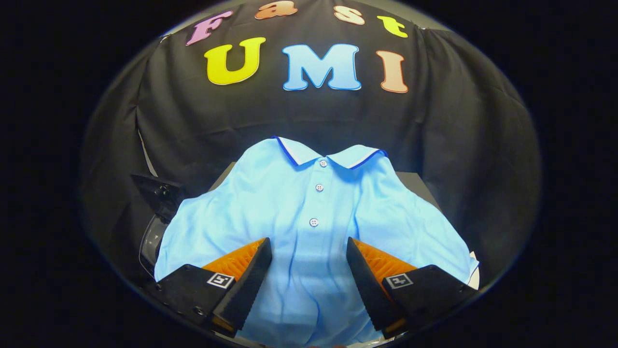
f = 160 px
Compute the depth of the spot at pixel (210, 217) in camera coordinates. 15.8 centimetres
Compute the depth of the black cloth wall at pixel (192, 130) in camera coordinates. 62.7 centimetres
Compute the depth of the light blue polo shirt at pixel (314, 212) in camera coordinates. 17.4 centimetres
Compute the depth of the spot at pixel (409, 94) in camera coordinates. 60.9 centimetres
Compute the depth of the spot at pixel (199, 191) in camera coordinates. 82.3 centimetres
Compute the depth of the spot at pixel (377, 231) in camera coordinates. 15.6 centimetres
